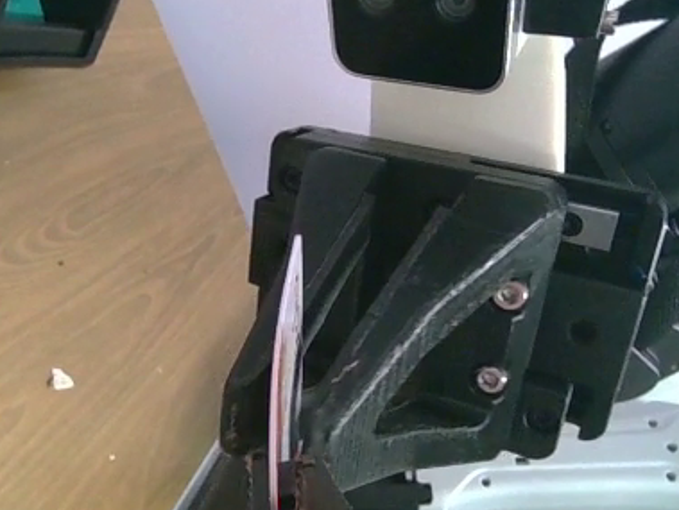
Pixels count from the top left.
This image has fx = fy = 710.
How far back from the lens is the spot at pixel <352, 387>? Looks like 12.0 cm.
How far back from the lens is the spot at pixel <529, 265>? Looks like 15.5 cm.
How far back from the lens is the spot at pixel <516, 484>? Looks like 44.5 cm.
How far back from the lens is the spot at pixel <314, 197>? Looks like 15.7 cm.
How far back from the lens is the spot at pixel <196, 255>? Looks like 58.7 cm.
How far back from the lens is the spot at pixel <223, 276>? Looks like 62.3 cm.
